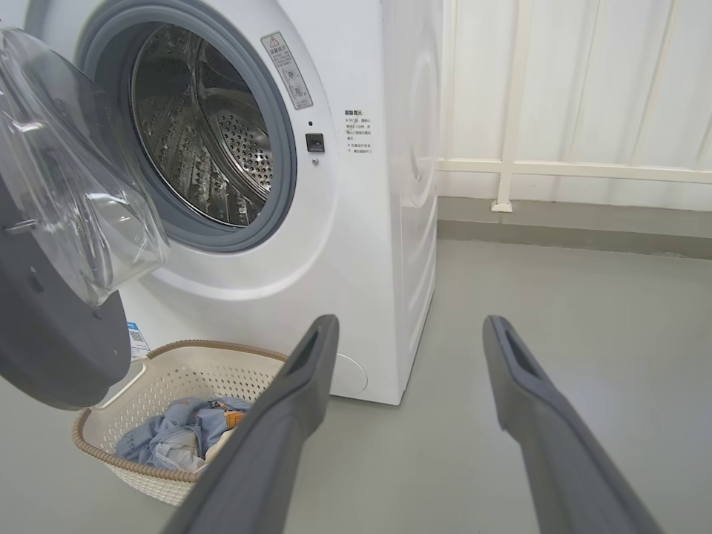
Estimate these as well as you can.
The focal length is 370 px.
Looking at the spot at pixel 280,196 and the spot at pixel 426,320, the one further back is the spot at pixel 426,320.
The depth at the spot at pixel 36,113 is 30.3 cm.
The spot at pixel 627,89 sits 97.1 cm from the camera.
